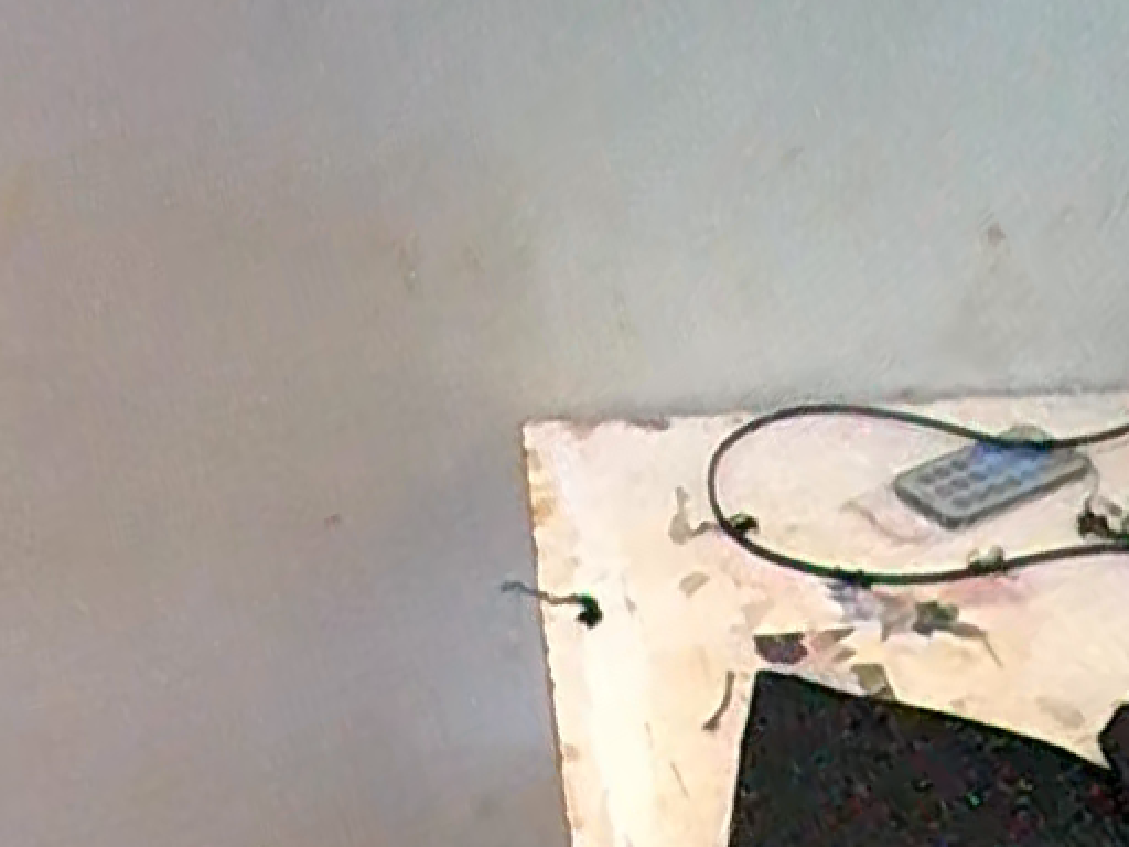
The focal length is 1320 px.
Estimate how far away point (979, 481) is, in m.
0.577
